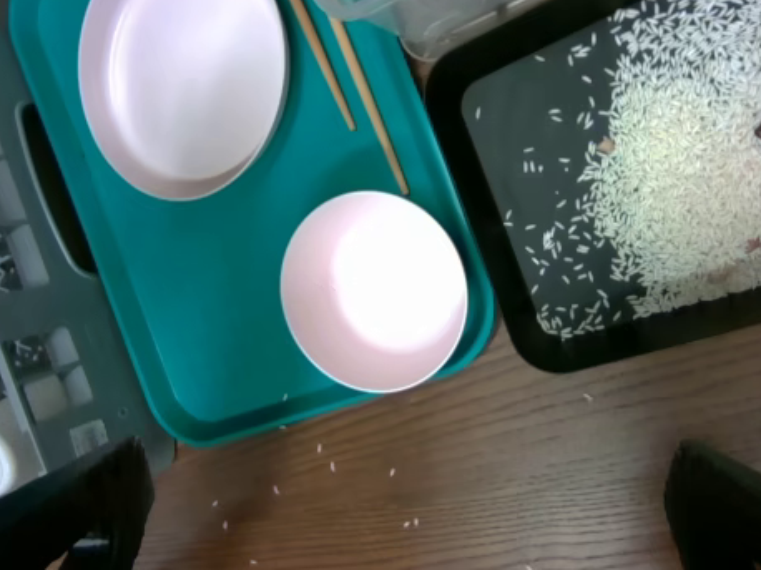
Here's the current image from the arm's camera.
Is the separation between the plate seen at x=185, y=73 and the tool tip below 0.9 meters? Reply YES or NO.
Answer: YES
